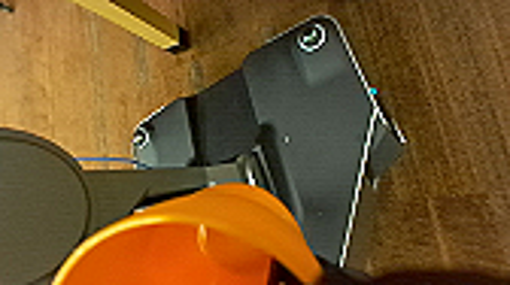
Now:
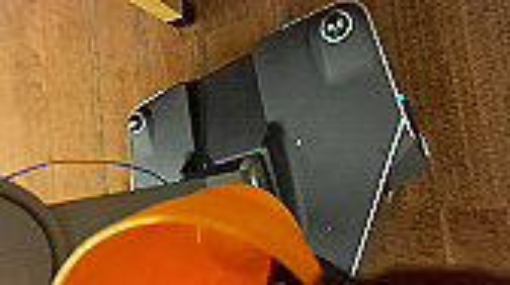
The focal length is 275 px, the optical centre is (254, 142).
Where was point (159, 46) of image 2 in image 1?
[159, 71]
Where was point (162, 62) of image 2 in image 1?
[162, 85]
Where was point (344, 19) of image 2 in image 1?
[318, 30]
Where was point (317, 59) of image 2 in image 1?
[298, 66]
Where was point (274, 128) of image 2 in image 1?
[266, 129]
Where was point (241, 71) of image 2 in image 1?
[233, 84]
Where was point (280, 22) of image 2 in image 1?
[265, 39]
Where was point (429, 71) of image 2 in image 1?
[402, 74]
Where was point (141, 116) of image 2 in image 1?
[144, 131]
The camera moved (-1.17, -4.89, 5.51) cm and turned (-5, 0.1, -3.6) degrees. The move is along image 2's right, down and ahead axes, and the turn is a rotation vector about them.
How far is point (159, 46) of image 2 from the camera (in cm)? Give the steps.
Match in image 1: (159, 71)
Lens distortion: small
Corrected for the turn = (159, 71) rotated by (5, -0.1, 3.6) degrees = (161, 39)
Parallax in y = 39 - 46 = -7 px, too small to triangulate
Estimated depth ≈ 106.6 cm
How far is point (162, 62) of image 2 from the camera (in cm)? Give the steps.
Match in image 1: (162, 85)
Lens distortion: small
Corrected for the turn = (162, 85) rotated by (5, -0.1, 3.6) degrees = (164, 54)
Parallax in y = 54 - 62 = -8 px, too small to triangulate
Estimated depth ≈ 105.9 cm
